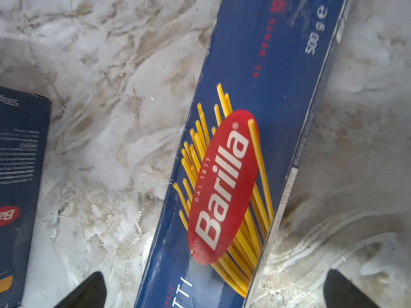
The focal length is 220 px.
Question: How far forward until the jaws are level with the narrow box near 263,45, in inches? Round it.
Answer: roughly 3 inches

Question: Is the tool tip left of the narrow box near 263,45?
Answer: yes

